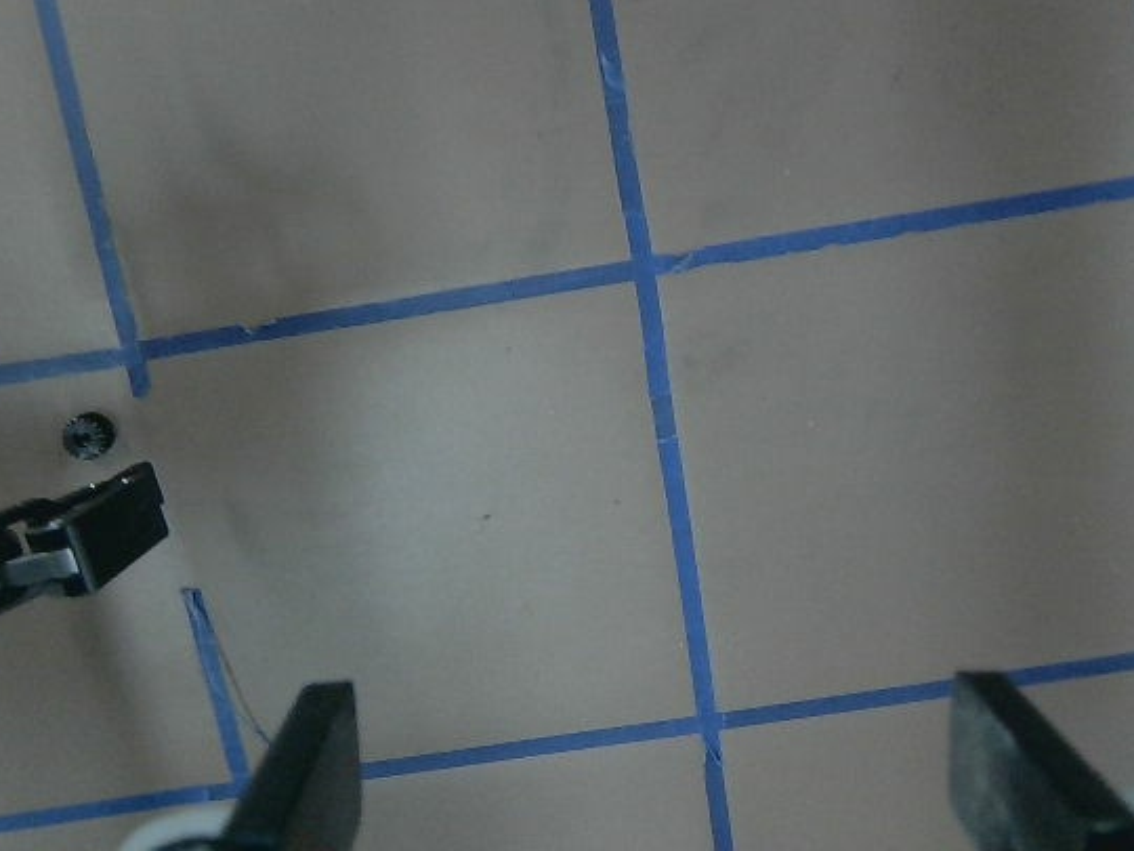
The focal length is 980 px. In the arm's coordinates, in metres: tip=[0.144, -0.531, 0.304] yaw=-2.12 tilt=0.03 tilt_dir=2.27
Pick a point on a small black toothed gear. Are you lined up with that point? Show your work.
Small black toothed gear: at (89, 436)
Spot straight below the gripper: (609, 374)
Offset right in the image ≈ -0.251 m
Offset up in the image ≈ -0.026 m
Image right, in the arm's axes = (cos(yaw), sin(yaw)) = (cos(-2.12), sin(-2.12)) = (-0.522, -0.853)
Image up, in the arm's axes = (-sin(yaw), cos(yaw)) = (0.853, -0.522)
Move = offset right × image right + offset up × image up = -0.251 × (-0.522, -0.853) + (-0.026) × (0.853, -0.522) = (0.109, 0.228) m
Goal = tip + move = (0.144, -0.531) + (0.109, 0.228) = (0.253, -0.303) m
Distance to move = √(0.109² + 0.228²) = 0.253 m
Lined up (within 0.02 m)? 0.253 ≥ 0.02, so no
